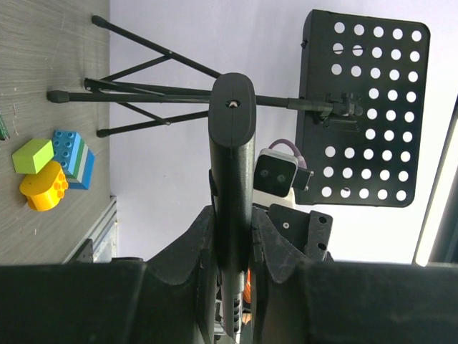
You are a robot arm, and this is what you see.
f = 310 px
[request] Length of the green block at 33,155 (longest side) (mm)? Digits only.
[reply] 53
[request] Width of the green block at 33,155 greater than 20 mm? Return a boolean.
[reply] true
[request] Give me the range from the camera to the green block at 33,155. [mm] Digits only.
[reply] 369
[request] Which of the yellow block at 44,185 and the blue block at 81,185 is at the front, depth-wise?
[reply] yellow block
